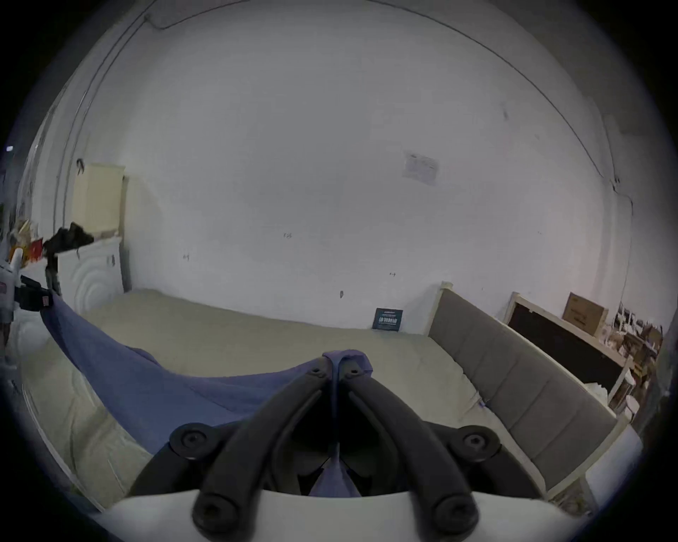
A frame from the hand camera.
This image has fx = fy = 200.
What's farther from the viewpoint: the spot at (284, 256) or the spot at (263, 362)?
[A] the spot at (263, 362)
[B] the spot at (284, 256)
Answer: [B]
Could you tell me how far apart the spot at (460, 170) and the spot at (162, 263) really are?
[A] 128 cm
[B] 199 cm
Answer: [B]
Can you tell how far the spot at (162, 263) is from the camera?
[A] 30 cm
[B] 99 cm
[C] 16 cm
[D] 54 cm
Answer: [B]
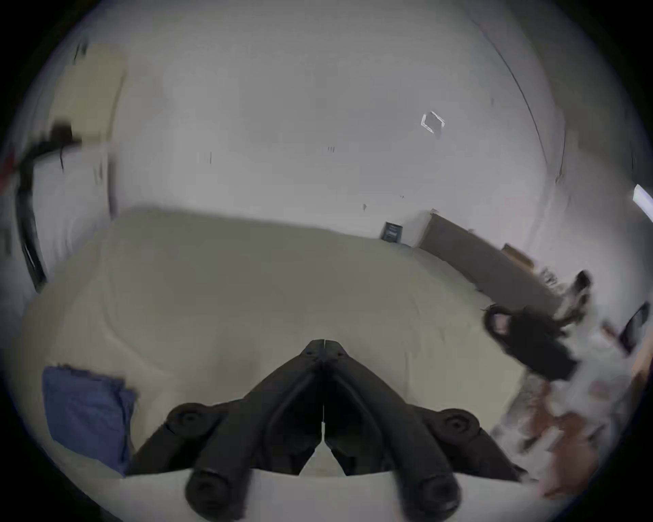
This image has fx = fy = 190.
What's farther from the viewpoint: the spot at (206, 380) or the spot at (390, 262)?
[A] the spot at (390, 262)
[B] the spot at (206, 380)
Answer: [A]
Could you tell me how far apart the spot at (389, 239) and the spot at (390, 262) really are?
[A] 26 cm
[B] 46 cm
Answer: [B]
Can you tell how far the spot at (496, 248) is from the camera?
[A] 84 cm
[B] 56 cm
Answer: [A]
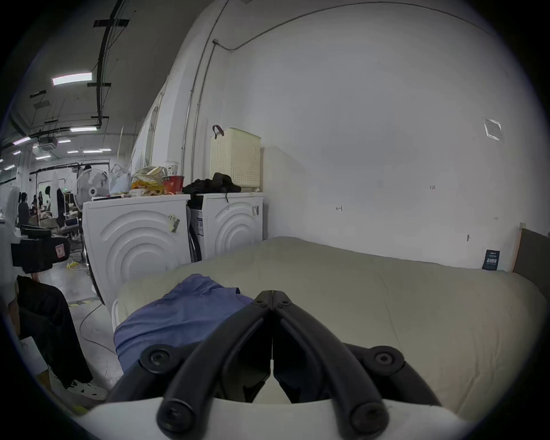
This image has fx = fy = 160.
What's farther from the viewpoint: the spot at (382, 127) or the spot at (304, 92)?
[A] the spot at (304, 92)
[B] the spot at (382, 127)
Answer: [A]
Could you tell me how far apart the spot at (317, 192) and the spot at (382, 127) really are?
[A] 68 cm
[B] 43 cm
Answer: [A]
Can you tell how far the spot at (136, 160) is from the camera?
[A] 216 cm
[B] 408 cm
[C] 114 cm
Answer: [A]
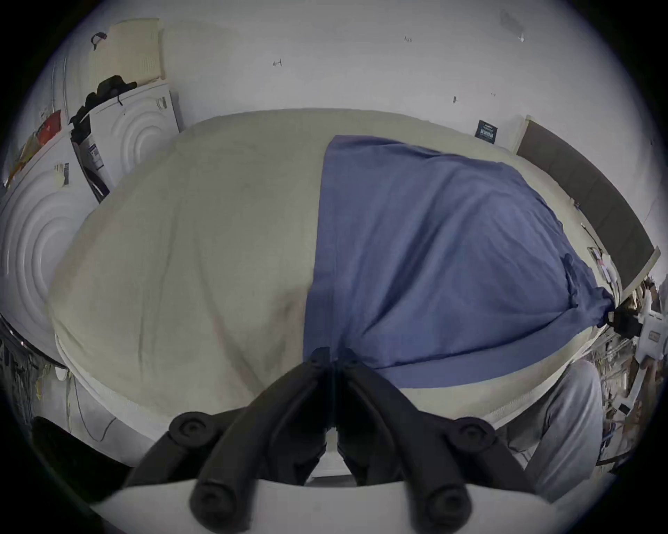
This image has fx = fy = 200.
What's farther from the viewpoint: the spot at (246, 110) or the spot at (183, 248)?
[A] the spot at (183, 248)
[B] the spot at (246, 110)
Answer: [B]
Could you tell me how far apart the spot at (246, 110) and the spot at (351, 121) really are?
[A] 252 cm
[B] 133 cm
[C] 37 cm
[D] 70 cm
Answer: [D]
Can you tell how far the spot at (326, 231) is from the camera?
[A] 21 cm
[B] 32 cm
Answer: [A]
